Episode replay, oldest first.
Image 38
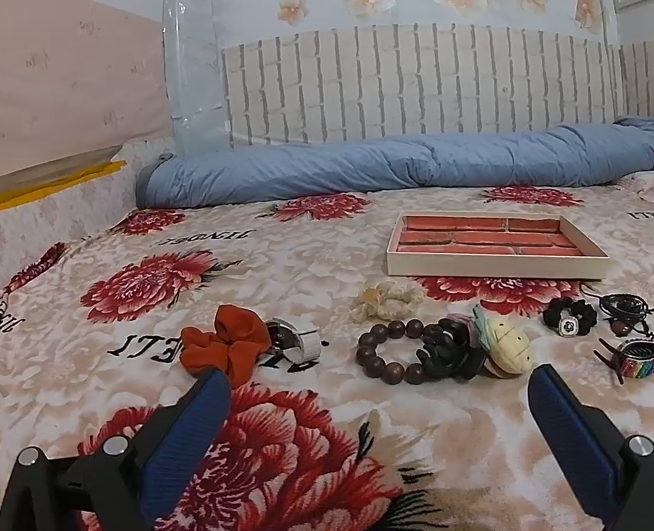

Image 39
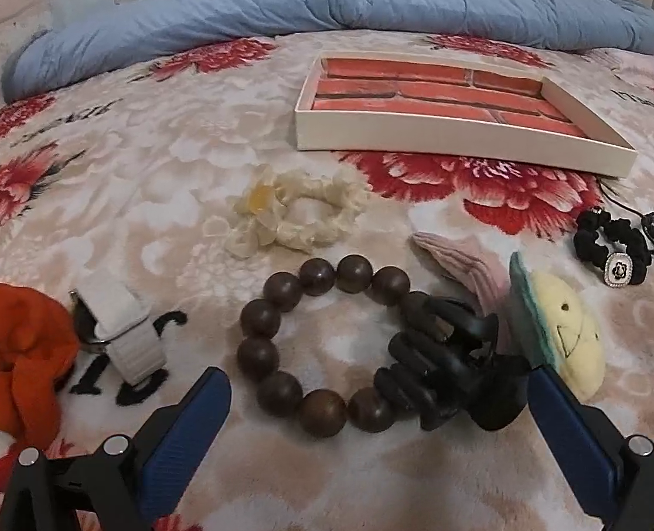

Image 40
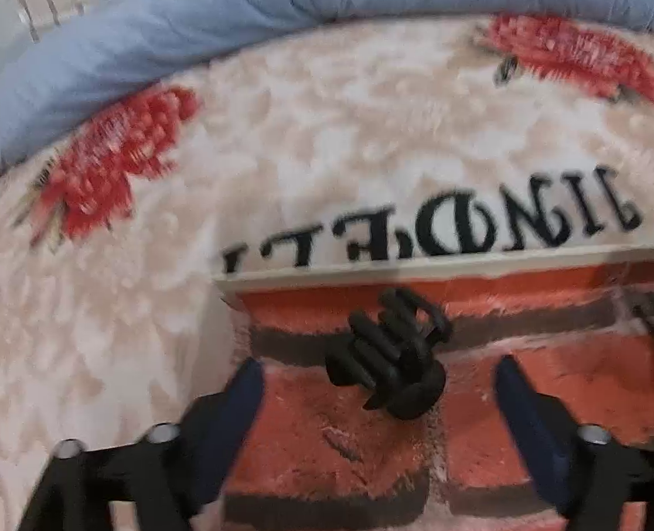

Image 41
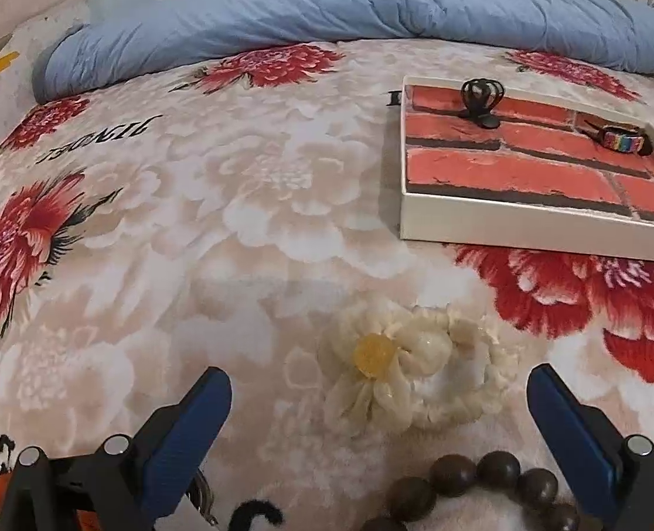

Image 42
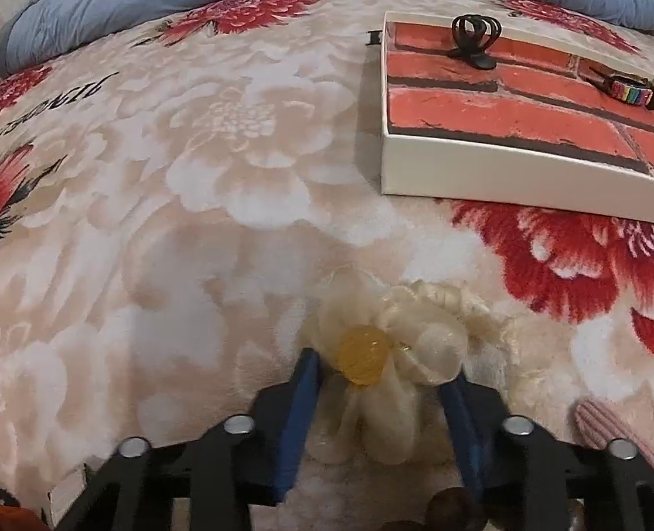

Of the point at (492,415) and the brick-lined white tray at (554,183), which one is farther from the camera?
The brick-lined white tray at (554,183)

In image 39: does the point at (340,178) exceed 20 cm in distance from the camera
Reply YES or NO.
YES

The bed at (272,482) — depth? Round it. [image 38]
21 cm

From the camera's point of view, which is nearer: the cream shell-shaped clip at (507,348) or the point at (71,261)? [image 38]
The cream shell-shaped clip at (507,348)

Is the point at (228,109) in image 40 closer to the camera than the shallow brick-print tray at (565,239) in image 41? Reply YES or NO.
NO

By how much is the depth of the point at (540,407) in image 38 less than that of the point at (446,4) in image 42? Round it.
33 cm

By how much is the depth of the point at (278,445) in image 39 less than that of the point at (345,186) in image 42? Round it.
5 cm

